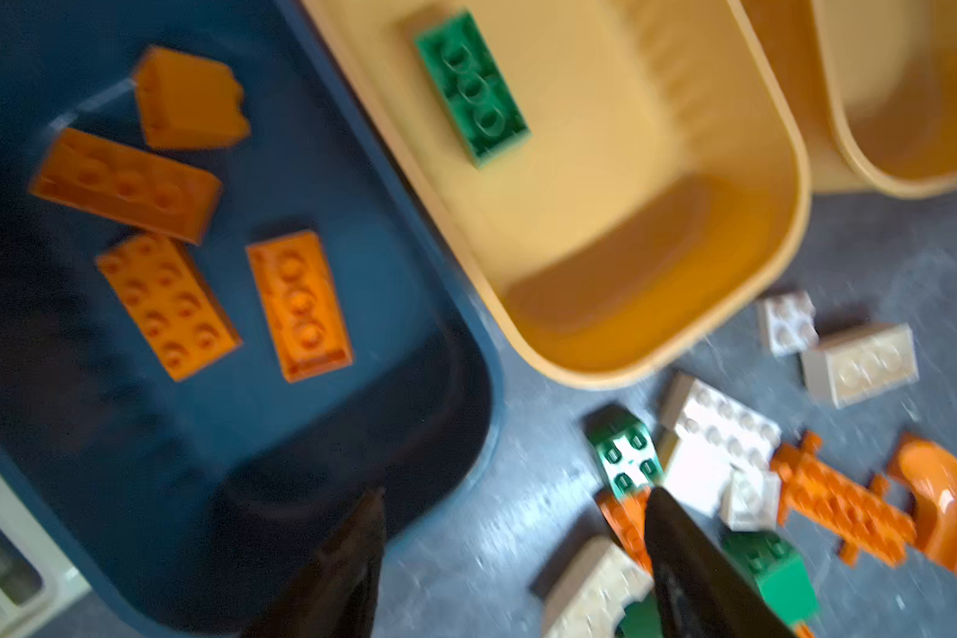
the outer yellow tub seen at (x=633, y=223) L/R: right
delta to the orange two-by-four brick seen at (x=150, y=271) (gripper frame) (inches): 6.8 to the left; 0.3 up; 4.3 forward
camera range to the outer yellow tub seen at (x=633, y=223) (inches): 9.5
